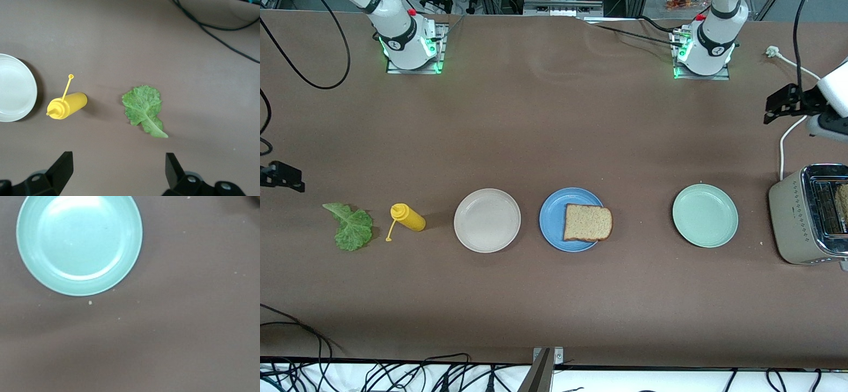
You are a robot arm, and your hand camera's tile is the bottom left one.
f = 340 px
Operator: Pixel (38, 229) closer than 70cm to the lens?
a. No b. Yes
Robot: b.
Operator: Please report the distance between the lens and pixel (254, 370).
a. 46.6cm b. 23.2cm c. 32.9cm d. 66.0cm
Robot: d.
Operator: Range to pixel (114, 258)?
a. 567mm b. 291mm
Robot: a.
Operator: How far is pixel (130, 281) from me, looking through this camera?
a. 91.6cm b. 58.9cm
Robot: b.
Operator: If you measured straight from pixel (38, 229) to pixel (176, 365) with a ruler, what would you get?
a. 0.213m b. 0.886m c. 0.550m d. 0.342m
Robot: d.
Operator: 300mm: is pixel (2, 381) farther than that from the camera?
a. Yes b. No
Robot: a.
